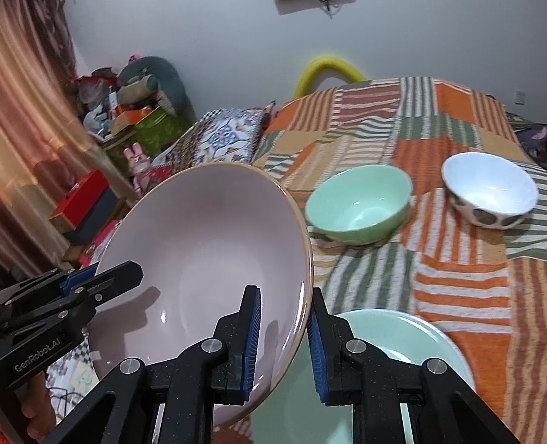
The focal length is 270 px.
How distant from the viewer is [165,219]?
18.2 cm

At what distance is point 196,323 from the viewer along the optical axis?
16.4 cm

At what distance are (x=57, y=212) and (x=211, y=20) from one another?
1292mm

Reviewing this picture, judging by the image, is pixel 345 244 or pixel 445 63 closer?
pixel 345 244

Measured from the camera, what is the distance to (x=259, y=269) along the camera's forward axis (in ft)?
0.52

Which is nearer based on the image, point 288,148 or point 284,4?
point 288,148

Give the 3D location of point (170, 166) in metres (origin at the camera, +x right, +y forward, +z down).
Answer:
(-0.377, 0.914, -0.204)

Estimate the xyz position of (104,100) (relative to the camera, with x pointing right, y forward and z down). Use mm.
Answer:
(-1159, 1430, -843)

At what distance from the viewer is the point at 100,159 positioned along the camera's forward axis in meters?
1.43

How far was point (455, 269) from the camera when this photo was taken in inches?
9.78

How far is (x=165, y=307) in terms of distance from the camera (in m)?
0.17

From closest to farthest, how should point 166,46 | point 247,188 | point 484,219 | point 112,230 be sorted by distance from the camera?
point 247,188, point 484,219, point 112,230, point 166,46

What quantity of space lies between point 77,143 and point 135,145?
2.554ft

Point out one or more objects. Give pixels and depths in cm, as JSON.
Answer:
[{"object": "white bowl", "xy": [490, 189], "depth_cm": 29.4}, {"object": "green bowl", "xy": [358, 204], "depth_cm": 37.9}, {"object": "pale green plate", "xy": [332, 441], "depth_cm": 16.8}]

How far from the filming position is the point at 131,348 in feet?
0.49

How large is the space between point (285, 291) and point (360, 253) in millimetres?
205

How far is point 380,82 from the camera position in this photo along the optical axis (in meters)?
0.67

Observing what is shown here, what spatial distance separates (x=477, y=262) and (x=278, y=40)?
58.29 inches
